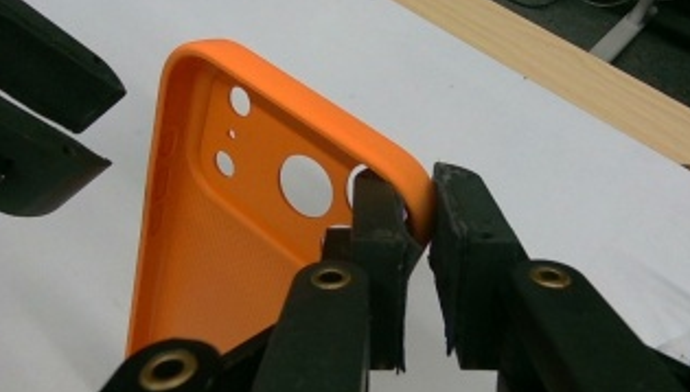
Input: Estimate the camera's range to the spot at (209, 220). Use millimeters.
Output: Approx. 123 mm
Input: which one is more distant the spot at (196, 128) or the spot at (564, 29)
Output: The spot at (564, 29)
Input: Camera-wise, the spot at (71, 5) or the case near (228, 239), which is closer?
Output: The case near (228, 239)
